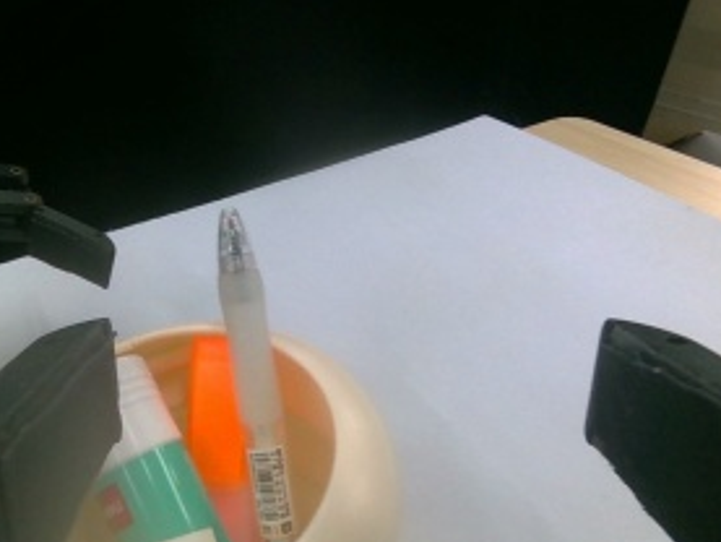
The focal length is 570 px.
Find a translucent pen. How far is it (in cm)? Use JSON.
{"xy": [238, 272], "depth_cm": 14.3}
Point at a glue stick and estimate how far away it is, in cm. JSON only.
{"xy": [149, 493], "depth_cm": 13.4}
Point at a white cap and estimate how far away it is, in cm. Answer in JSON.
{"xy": [149, 431], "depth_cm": 14.3}
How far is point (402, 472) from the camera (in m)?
0.231
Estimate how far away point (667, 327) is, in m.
0.274
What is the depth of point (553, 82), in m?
1.008
